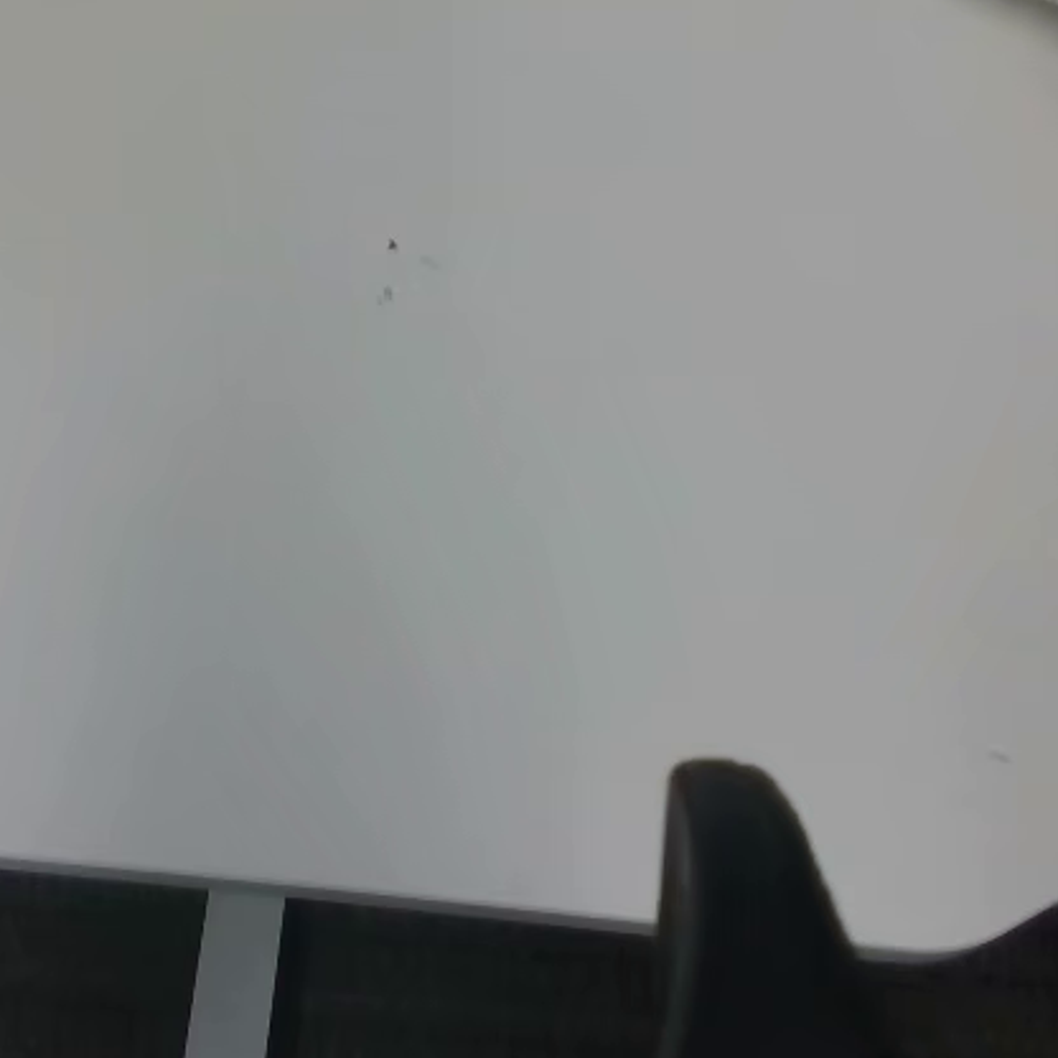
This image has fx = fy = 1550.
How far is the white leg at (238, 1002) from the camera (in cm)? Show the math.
Actual span ~ 5.7 cm
Edge pixels: (194, 997), (270, 1006)
Span in pixels = sqrt((270 - 194)**2 + (1006 - 997)**2) = 77 px
Depth = focal length * actual span / span in pixels = 1550 * 5.7 / 77 = 114.7 cm
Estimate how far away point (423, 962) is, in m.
1.19
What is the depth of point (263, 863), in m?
0.47
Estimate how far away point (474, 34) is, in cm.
60.7
